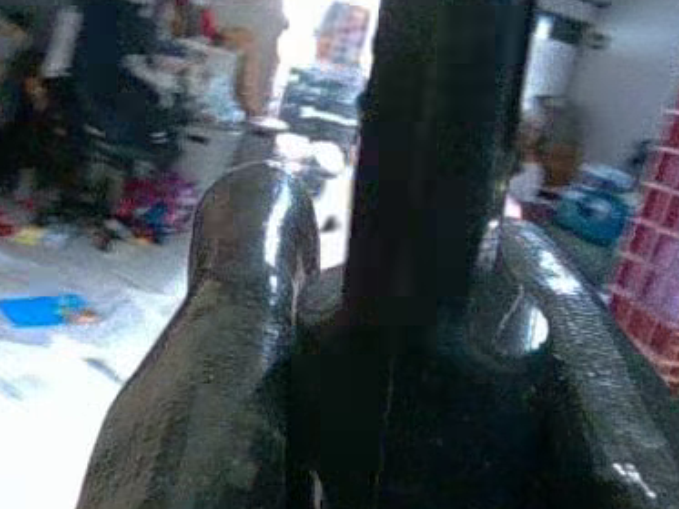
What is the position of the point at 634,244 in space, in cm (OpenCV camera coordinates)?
(38.3, -1.4, 97.2)

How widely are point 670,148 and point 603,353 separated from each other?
0.946m

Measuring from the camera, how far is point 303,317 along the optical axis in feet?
0.211

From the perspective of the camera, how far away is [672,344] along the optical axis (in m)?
0.876

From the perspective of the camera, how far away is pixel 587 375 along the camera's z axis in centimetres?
6.4

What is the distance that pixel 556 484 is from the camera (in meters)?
0.062

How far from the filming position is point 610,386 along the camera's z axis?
6.3 centimetres

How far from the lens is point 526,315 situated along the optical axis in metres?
0.063

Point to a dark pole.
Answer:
(457, 46)

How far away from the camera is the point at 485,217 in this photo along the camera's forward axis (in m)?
0.055

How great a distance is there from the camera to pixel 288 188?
95 mm

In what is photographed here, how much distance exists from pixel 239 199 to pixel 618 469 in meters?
0.054

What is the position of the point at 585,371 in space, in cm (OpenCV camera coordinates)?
(2.1, 1.0, 6.5)

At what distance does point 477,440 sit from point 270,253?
0.031 meters
